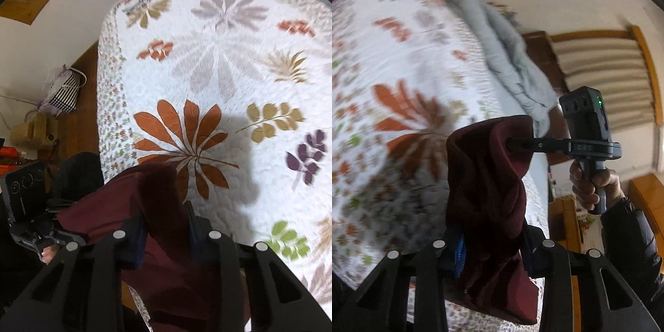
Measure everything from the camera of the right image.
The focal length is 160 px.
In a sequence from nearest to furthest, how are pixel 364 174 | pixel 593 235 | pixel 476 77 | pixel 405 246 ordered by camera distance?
pixel 364 174, pixel 405 246, pixel 476 77, pixel 593 235

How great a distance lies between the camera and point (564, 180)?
92.41 inches

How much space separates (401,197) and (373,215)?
1.55 inches

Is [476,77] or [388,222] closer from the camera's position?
[388,222]

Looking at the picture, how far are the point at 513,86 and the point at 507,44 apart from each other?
321 millimetres

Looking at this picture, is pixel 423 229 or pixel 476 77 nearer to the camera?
pixel 423 229

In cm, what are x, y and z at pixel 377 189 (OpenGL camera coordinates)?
(-11.8, -2.1, -11.8)

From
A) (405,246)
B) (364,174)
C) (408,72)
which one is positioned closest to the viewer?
(364,174)

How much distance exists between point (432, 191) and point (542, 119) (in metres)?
1.445

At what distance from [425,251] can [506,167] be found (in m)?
0.071

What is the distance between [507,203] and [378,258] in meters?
0.140

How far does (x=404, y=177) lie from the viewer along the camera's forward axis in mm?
150

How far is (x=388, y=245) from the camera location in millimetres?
113

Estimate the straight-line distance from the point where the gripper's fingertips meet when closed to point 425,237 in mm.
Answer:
95

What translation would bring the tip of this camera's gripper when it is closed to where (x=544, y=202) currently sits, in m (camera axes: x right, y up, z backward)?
(0.317, -0.196, -0.862)

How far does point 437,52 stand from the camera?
0.801 feet

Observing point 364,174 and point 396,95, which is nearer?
point 364,174

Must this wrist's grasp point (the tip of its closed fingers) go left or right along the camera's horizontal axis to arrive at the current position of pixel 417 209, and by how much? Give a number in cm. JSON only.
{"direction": "left", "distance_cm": 8.8}

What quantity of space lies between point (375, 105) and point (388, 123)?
27 mm

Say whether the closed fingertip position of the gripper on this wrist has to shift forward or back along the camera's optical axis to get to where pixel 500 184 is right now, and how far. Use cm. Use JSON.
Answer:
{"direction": "back", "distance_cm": 2.6}

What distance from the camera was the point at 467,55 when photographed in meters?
0.422

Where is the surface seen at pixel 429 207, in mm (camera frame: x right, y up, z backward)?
(-84, -51, -172)

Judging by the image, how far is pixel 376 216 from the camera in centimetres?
11.1

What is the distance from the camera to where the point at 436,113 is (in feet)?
0.728

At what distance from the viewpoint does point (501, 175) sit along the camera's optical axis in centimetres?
10.2

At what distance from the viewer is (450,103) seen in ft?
0.879

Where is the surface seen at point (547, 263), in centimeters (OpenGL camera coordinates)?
(2.5, -4.8, -6.3)
